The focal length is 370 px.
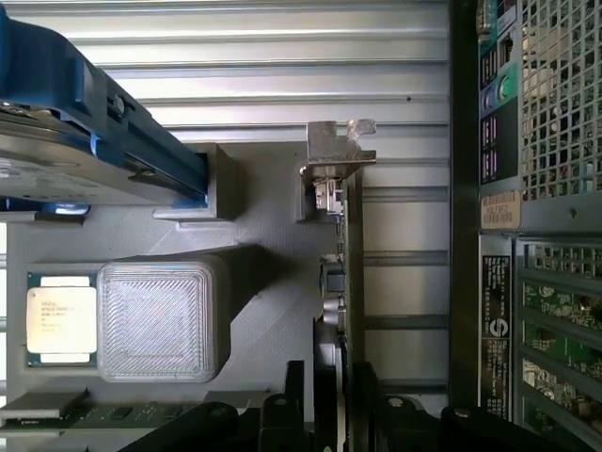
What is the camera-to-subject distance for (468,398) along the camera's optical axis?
208 mm

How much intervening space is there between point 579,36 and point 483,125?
72mm

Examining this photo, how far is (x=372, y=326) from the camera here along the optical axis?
0.228 m

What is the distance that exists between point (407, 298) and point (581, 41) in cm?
15.0

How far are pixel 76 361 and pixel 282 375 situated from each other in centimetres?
12.0

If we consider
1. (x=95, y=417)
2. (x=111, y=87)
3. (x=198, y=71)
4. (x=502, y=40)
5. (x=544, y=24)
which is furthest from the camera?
(x=198, y=71)

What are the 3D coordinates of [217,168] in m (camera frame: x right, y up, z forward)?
(-0.042, 0.032, 0.189)

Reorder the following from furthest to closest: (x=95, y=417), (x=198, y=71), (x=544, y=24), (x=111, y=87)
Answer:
(x=198, y=71)
(x=95, y=417)
(x=544, y=24)
(x=111, y=87)

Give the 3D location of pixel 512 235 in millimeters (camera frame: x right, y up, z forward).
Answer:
(113, -3, 195)

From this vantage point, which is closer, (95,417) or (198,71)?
(95,417)

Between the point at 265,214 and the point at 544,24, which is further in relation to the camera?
the point at 265,214

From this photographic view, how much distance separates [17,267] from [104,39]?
0.154 m

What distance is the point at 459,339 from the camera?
0.209m

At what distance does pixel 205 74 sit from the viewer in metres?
0.234

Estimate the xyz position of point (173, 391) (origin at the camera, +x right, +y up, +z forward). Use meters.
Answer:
(-0.076, -0.097, 0.222)

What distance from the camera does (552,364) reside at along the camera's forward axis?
0.177m

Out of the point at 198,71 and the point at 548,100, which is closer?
the point at 548,100

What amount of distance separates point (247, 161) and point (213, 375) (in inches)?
6.34

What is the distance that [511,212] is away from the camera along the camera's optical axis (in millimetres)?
175

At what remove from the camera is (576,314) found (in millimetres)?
204

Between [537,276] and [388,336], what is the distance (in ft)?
0.290

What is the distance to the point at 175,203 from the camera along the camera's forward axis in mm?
197

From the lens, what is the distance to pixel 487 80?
0.199 m
